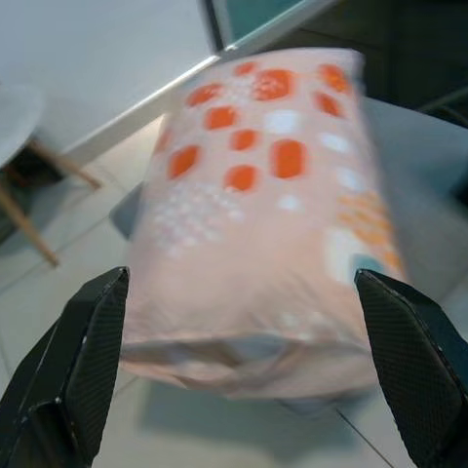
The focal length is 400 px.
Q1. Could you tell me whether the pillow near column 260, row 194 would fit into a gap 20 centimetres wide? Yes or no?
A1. No

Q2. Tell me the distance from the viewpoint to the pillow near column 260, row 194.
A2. Roughly 506 millimetres

